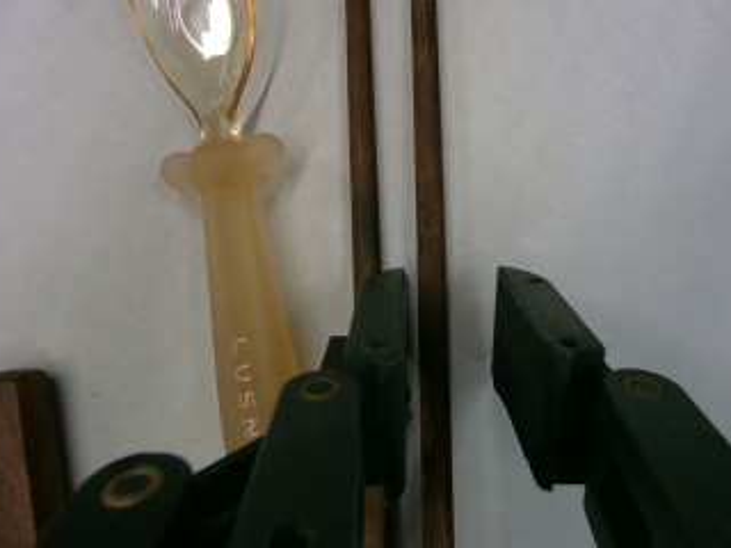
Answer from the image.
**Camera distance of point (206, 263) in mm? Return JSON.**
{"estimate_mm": 108}

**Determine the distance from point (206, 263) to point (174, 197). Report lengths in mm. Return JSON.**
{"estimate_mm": 23}

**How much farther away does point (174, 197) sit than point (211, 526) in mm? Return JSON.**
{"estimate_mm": 59}

